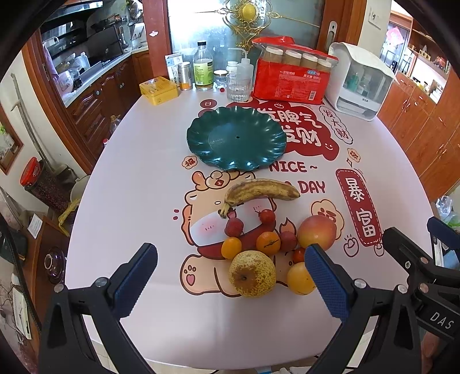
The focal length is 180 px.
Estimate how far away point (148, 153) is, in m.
0.404
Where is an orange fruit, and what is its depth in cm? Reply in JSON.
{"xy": [300, 278], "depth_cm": 22.0}
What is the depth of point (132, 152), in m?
0.406
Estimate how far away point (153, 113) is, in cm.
50.2
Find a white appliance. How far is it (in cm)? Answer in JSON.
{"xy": [359, 80], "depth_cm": 42.5}
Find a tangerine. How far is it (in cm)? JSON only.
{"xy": [268, 243], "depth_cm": 26.0}
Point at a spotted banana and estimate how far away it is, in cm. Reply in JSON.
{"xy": [262, 190], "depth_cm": 31.7}
